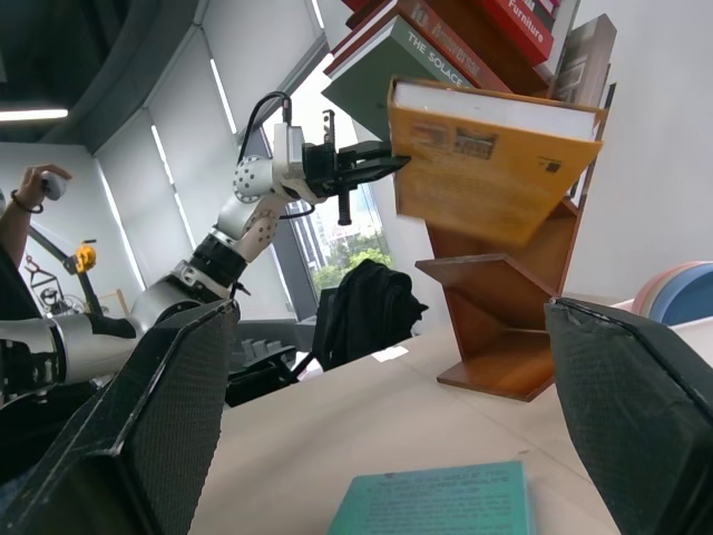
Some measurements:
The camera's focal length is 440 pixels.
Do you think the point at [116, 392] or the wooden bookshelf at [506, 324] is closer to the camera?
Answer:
The point at [116, 392] is nearer the lens.
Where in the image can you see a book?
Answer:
[490, 167]
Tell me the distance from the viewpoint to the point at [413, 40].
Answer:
It's 40.9 cm away.
